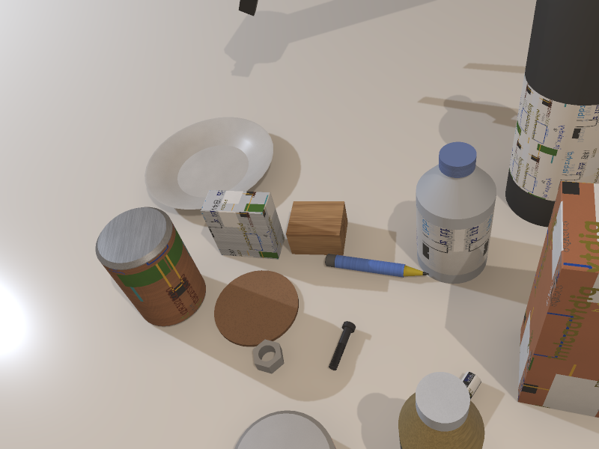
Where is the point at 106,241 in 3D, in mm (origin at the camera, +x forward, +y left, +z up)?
(493, 178, -16)

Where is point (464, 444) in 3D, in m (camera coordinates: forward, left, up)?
(0.314, -0.097, -0.130)

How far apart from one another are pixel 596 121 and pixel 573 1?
0.108 metres

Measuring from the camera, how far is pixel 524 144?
1.640 feet

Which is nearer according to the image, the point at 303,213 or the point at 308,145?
the point at 303,213

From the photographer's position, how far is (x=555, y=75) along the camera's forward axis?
42.6 cm

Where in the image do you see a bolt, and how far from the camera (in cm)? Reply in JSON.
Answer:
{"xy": [341, 344], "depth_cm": 49.4}

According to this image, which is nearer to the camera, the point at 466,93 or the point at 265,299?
the point at 265,299

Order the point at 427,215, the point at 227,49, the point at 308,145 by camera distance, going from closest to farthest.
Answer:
the point at 427,215
the point at 308,145
the point at 227,49

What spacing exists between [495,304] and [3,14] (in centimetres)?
116.9

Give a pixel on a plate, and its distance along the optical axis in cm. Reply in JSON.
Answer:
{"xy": [208, 161], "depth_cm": 70.6}

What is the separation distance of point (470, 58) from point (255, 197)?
1.350 feet

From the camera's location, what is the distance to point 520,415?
0.435 m

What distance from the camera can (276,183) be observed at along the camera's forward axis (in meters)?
0.661

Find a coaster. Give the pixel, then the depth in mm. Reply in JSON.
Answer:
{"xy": [256, 307], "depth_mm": 544}

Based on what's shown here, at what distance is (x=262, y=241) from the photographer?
563 mm

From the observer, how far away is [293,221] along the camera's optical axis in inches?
22.40

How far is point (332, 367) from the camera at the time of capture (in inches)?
19.01

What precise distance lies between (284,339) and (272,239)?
0.346 ft

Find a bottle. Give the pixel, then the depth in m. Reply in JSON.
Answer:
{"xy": [454, 215], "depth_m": 0.452}

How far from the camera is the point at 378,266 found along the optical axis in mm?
539
